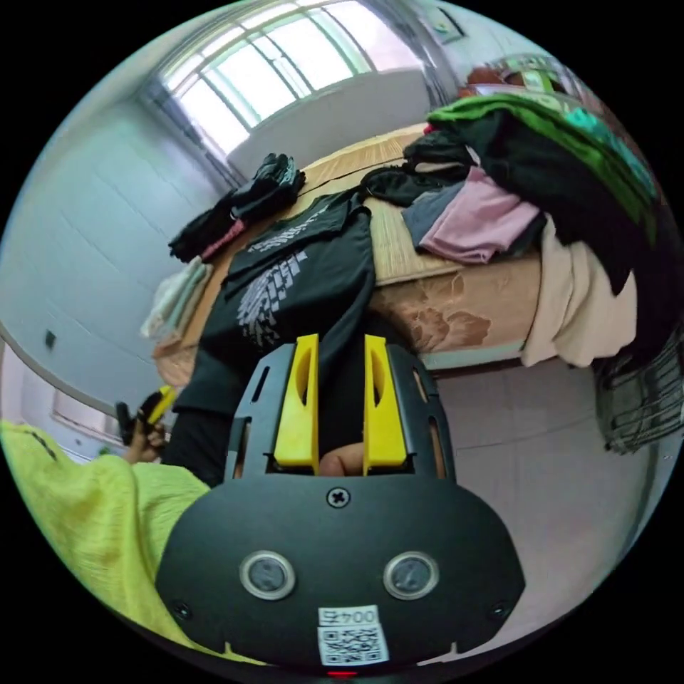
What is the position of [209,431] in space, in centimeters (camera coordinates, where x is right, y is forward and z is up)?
(-29.6, 35.6, -18.0)

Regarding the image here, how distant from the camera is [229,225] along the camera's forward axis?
900mm

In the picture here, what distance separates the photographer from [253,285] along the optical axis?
54.6cm

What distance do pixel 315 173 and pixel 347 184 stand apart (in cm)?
59.1

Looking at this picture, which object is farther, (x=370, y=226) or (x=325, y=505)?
(x=370, y=226)

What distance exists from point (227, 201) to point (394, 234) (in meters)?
1.02

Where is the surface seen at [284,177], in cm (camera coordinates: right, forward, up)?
(-30.2, 76.5, 86.9)

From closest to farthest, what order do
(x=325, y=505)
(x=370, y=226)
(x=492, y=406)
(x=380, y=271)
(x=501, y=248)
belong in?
(x=325, y=505) → (x=501, y=248) → (x=380, y=271) → (x=370, y=226) → (x=492, y=406)

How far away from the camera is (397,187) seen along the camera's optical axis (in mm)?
456

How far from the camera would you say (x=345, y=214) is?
18.35 inches

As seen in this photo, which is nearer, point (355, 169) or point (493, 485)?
point (493, 485)

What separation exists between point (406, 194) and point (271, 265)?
0.43 m

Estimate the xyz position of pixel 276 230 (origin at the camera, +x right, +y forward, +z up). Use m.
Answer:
(-0.272, 0.696, 0.478)

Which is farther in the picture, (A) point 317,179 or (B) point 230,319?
(A) point 317,179

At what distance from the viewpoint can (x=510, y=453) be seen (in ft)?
1.76

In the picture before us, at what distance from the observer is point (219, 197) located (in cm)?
192.8

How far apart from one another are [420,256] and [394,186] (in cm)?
34.5

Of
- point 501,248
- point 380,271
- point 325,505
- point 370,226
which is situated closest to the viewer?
point 325,505

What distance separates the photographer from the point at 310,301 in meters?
0.38

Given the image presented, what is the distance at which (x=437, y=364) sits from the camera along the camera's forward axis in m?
0.42

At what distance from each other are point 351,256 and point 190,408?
1.642ft

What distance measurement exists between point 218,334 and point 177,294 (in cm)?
47.2

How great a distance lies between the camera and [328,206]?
560mm
